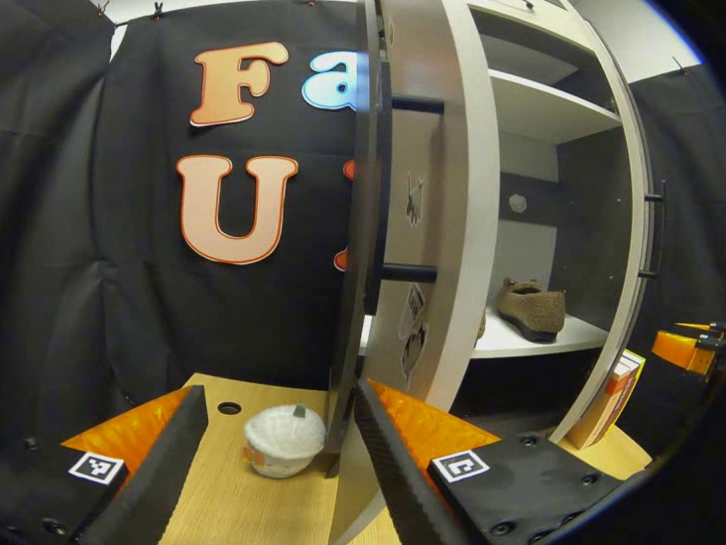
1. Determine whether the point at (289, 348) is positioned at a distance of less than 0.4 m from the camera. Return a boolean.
false
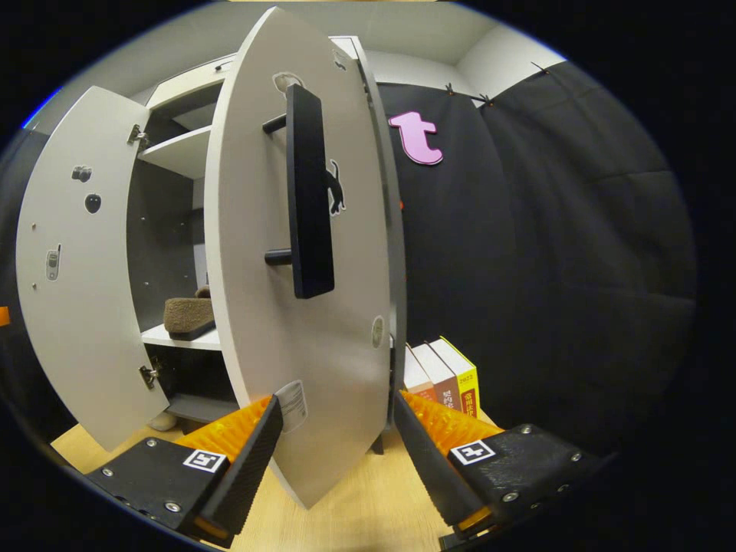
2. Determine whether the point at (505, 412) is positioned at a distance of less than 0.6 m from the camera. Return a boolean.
false
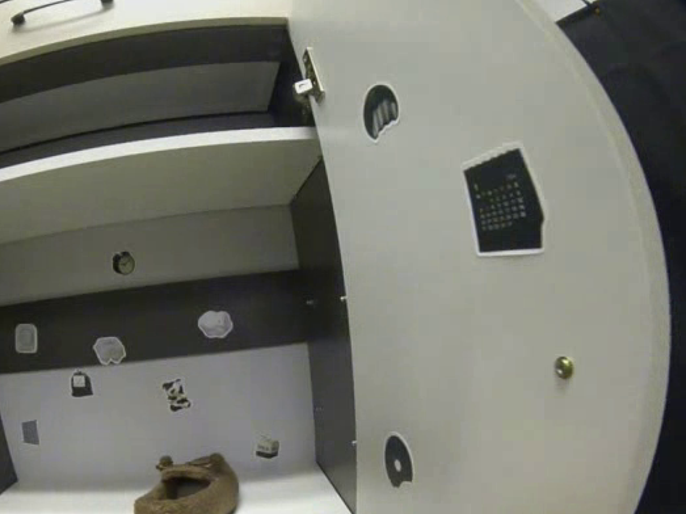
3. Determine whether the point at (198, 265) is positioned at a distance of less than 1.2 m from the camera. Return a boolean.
true
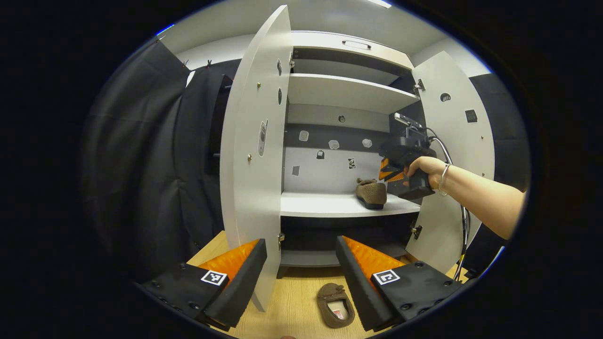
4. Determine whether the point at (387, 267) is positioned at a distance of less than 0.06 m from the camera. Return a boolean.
false
